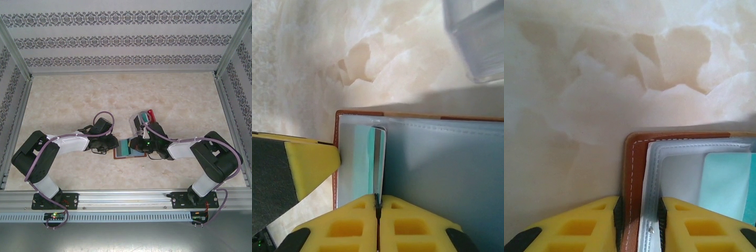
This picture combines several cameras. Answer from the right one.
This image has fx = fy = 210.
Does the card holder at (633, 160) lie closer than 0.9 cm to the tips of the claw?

nope

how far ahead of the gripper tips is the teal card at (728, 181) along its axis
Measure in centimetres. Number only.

1.7

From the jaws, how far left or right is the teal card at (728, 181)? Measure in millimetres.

right by 45

